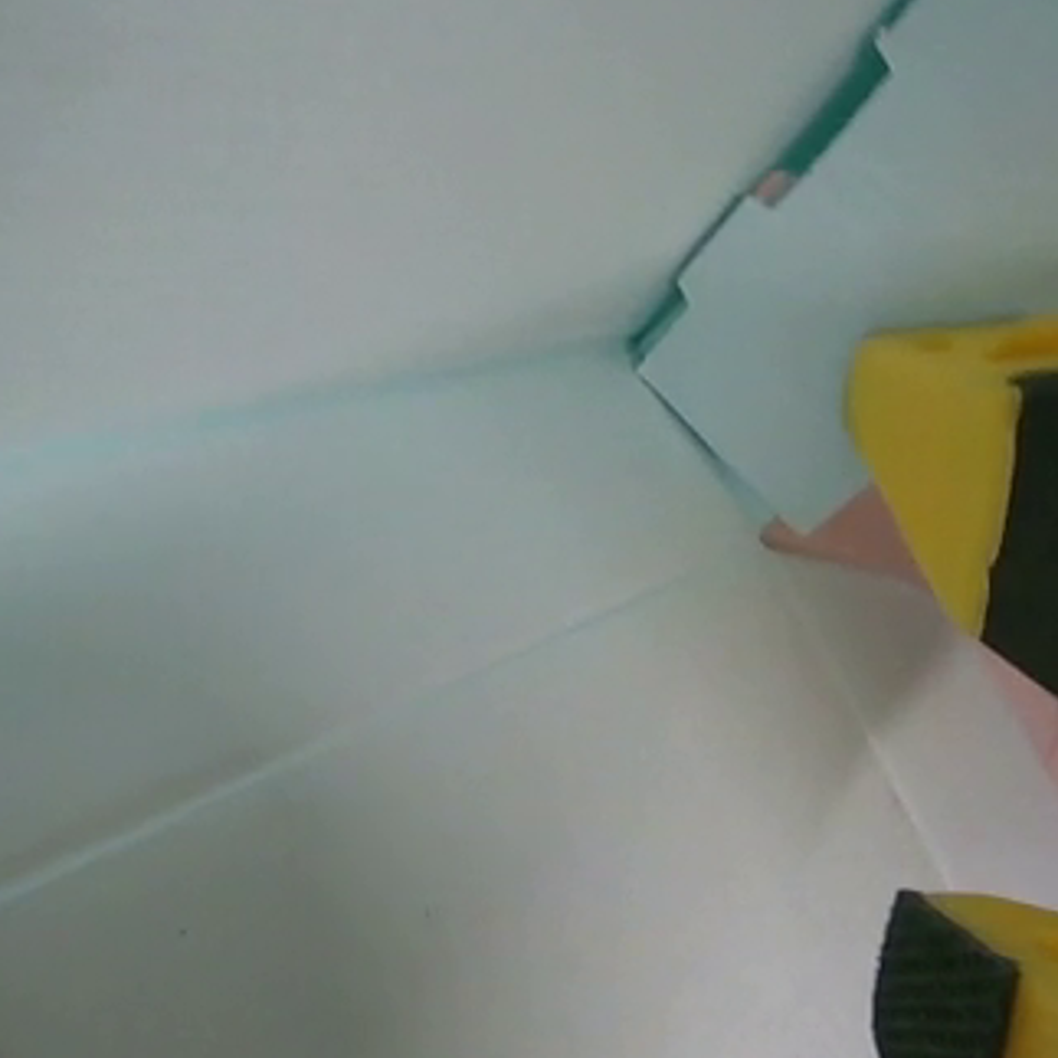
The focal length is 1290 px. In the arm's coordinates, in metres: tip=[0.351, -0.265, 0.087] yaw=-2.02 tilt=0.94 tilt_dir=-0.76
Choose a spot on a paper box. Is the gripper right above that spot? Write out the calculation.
Paper box: at (244, 617)
Spot straight below the gripper: (206, 995)
Error right in the image ≈ 0.004 m
Error up in the image ≈ 0.043 m
Image right, in the arm's axes = (cos(yaw), sin(yaw)) = (cos(-2.02), sin(-2.02)) = (-0.434, -0.901)
Image up, in the arm's axes = (-sin(yaw), cos(yaw)) = (0.901, -0.434)
Move = error right * image right + error up * image up = 0.004 * (-0.434, -0.901) + 0.043 * (0.901, -0.434) = (0.037, -0.022) m
Target = tip + move = (0.351, -0.265) + (0.037, -0.022) = (0.388, -0.287) m
Distance to move = sqrt(0.037^2 + (-0.022)^2) = 0.043 m
Lined up (within 0.02 m)? 0.043 >= 0.02, so no
